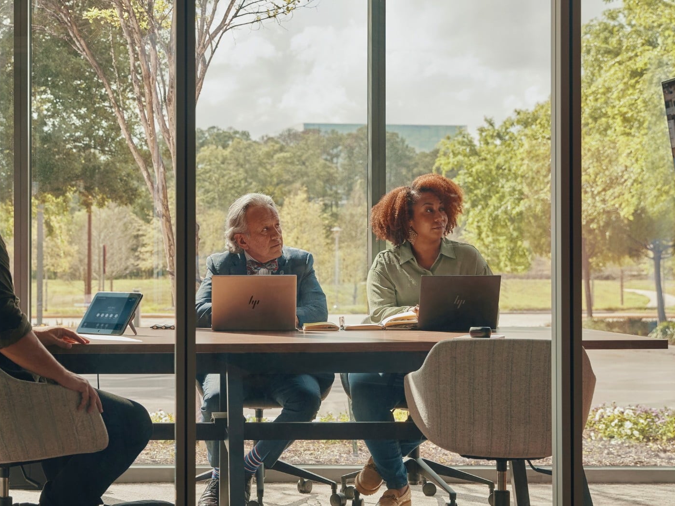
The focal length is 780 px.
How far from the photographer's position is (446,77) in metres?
3.44

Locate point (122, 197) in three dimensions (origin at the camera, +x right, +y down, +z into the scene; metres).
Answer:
(-0.63, -0.16, 2.27)

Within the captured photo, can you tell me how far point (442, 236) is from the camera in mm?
3453

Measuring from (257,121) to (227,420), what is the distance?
51.7 inches

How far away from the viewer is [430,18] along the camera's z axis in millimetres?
3492

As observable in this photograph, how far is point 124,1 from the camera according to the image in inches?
88.8

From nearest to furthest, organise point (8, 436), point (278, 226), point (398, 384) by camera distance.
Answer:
point (8, 436)
point (398, 384)
point (278, 226)

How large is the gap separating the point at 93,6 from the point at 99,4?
0.07 ft

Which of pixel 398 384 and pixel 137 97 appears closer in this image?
pixel 137 97

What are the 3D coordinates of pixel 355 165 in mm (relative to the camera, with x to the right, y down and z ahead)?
(85, -408, 3623)

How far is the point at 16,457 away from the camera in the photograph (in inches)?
88.1

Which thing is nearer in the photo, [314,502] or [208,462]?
[208,462]

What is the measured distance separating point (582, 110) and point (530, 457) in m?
1.06

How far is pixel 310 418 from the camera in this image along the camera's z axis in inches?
122

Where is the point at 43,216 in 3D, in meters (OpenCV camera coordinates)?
(-0.88, -0.11, 2.31)

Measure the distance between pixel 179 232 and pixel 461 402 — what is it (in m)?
0.99

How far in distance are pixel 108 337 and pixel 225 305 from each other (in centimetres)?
49

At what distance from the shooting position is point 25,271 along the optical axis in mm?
2282

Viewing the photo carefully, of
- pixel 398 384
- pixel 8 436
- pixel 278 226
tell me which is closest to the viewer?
pixel 8 436

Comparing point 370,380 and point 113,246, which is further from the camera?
point 370,380

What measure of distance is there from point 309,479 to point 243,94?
1.61 m

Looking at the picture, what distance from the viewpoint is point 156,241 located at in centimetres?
222

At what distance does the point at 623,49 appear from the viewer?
273cm
